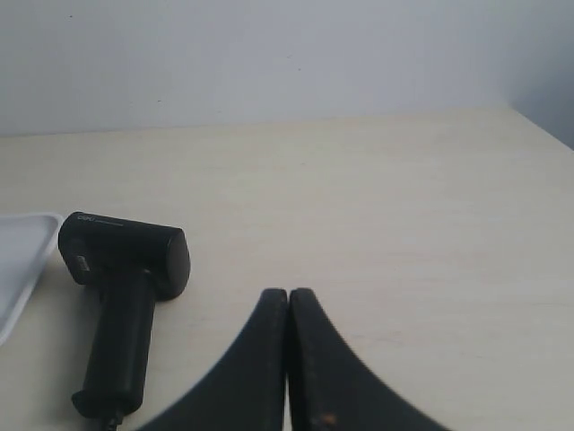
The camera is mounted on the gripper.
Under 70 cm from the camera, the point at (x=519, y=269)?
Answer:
Yep.
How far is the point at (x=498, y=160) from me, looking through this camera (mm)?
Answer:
Approx. 559 mm.
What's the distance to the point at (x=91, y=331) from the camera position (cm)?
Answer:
Approx. 35 cm.
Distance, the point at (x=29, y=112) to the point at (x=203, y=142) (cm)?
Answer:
Approx. 24 cm.
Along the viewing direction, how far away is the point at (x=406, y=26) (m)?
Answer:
Approx. 0.61 m.
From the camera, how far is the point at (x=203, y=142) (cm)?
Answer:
Approx. 62 cm.
